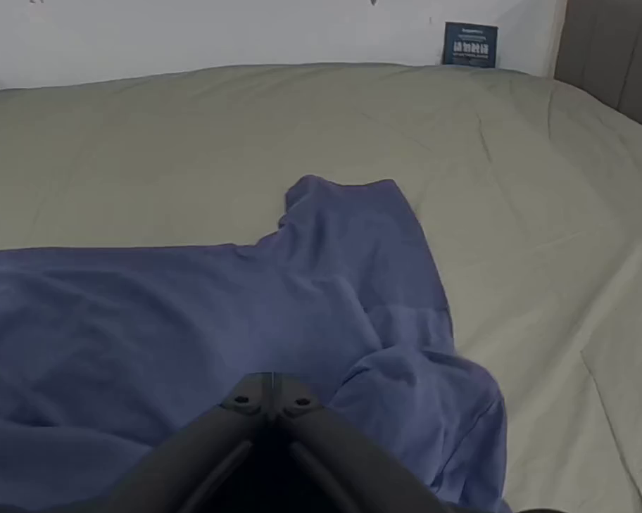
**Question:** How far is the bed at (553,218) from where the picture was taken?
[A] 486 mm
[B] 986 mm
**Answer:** A

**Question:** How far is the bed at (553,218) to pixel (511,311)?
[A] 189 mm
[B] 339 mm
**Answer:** A

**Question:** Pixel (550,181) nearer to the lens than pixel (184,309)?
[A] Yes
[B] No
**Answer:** B

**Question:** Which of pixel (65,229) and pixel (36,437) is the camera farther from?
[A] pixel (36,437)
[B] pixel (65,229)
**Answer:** B

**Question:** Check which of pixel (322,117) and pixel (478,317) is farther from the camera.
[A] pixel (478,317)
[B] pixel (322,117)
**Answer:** B

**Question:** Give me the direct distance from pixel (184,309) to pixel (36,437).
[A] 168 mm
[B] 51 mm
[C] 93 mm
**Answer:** A

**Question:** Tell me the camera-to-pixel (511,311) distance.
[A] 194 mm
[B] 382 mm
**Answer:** B

